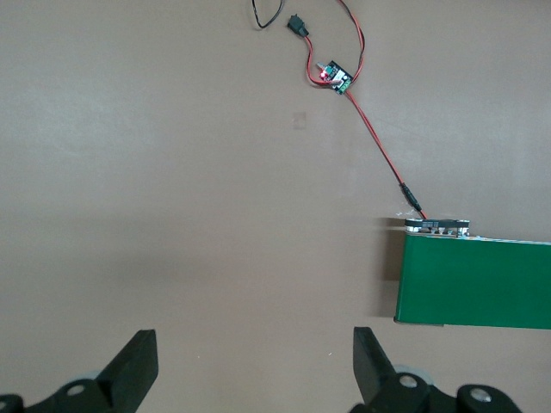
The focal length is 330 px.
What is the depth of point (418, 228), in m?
0.542
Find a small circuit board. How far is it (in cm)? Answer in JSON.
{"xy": [331, 72], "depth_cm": 56.2}
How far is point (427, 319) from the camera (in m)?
0.556
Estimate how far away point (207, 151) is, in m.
0.579
